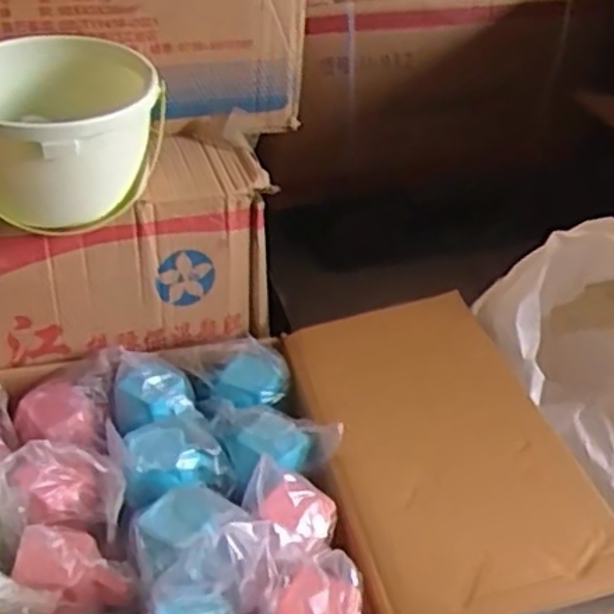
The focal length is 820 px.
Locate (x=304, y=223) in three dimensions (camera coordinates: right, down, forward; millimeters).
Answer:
(-6, -166, 1618)

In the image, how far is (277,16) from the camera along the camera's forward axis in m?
0.995

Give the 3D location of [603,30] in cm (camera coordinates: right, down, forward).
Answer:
(53.6, -50.2, 150.6)

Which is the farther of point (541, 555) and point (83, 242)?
point (83, 242)

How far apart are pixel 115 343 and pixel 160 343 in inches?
2.14

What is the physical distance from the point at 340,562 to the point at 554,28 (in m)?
1.156

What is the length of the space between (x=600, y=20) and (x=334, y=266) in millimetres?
667

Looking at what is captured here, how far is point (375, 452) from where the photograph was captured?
2.904ft

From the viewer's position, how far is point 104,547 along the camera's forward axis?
78.8cm

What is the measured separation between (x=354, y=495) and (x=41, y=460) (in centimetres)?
33.1

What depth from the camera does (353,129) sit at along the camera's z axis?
1.444m

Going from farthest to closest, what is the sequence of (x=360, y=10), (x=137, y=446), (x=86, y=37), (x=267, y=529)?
(x=360, y=10) → (x=86, y=37) → (x=137, y=446) → (x=267, y=529)

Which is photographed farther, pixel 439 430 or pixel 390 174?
pixel 390 174

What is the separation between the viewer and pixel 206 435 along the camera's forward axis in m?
0.883

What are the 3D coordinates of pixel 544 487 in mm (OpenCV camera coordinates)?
(233, 178, 819)

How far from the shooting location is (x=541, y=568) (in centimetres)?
73.9

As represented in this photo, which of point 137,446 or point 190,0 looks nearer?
point 137,446

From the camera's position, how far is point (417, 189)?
1534 millimetres

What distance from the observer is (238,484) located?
2.829 feet

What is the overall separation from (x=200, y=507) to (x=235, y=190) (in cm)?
35.8

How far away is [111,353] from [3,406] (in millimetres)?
136

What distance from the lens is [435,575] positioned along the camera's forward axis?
829mm

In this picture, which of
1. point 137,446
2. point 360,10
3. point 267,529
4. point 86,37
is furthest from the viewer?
point 360,10
